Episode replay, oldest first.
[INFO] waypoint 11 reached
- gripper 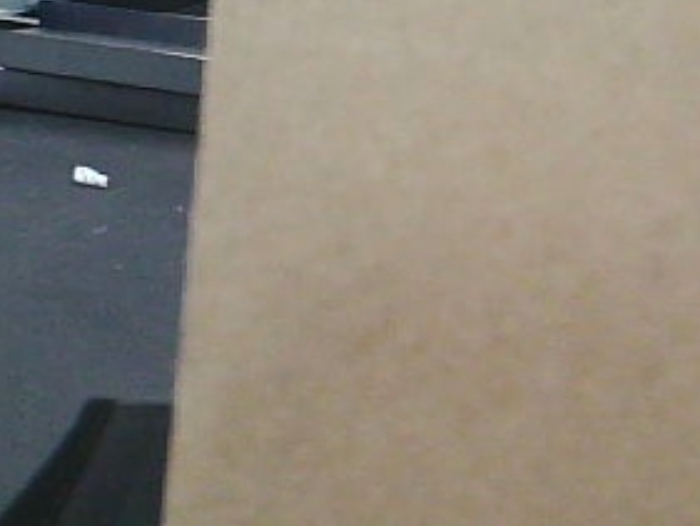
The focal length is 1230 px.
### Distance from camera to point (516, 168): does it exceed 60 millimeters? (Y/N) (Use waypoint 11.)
Y

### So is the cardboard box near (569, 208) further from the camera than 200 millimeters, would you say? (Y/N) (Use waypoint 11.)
N

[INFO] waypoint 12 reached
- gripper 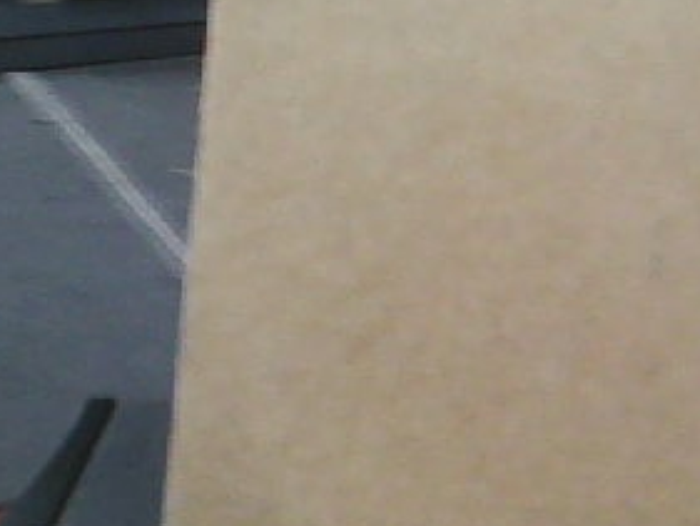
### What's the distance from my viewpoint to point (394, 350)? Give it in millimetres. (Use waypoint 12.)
84 millimeters

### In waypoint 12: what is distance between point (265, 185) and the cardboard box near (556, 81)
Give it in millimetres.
21 millimeters

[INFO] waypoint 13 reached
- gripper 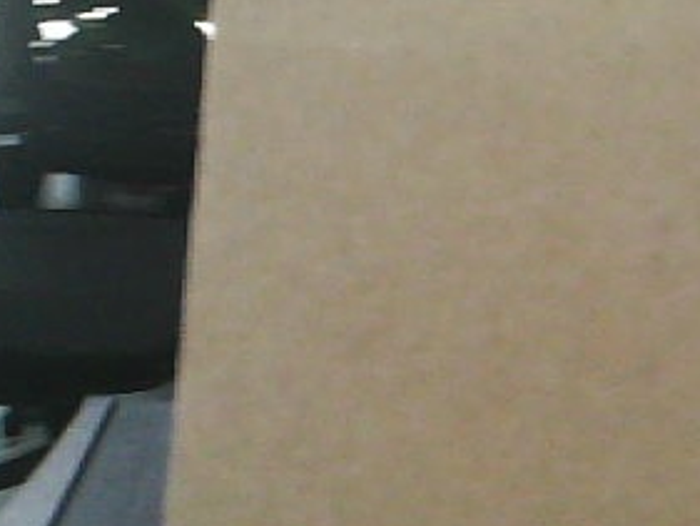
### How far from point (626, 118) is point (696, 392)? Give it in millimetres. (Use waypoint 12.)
19 millimeters

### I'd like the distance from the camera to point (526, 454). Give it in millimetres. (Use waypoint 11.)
86 millimeters

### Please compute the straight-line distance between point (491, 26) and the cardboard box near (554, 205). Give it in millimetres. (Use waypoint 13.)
13 millimeters

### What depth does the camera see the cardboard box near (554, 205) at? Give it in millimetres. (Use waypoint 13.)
83 millimeters

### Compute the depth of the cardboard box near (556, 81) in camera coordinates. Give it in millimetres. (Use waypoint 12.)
82 millimeters

